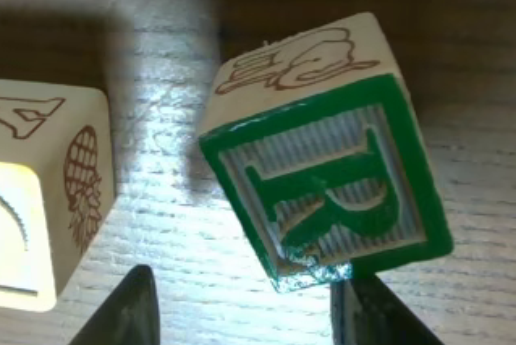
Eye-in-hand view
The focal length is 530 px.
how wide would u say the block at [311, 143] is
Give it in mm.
About 27 millimeters across.

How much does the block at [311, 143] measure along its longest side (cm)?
Approximately 3.9 centimeters.

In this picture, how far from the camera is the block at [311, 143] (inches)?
I'd estimate 2.7 inches.

